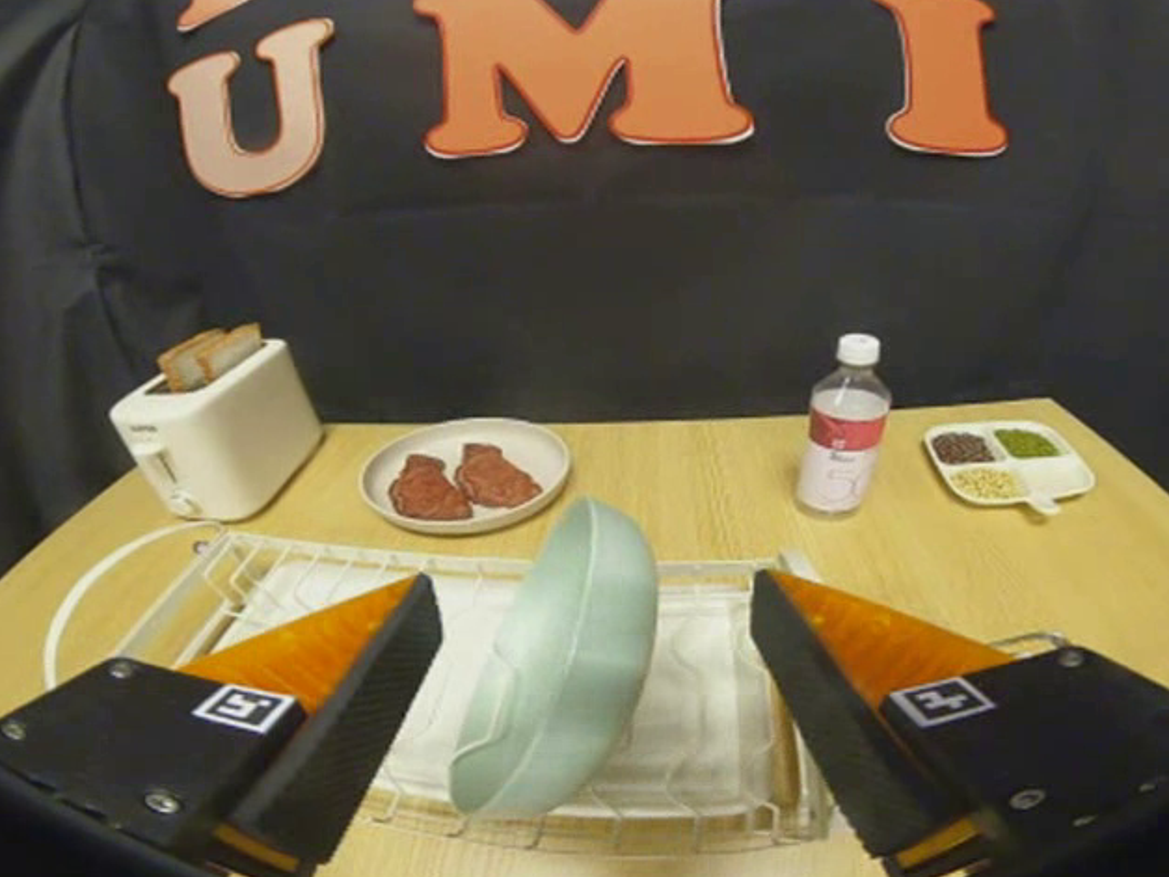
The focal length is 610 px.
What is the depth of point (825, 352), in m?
0.65
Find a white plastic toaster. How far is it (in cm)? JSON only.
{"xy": [218, 442], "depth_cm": 47.6}
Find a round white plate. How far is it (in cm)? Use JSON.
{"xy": [533, 447], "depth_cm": 60.7}
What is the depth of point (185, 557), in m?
0.46
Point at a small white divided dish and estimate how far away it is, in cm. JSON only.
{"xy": [1054, 475], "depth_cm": 43.7}
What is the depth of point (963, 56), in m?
0.49
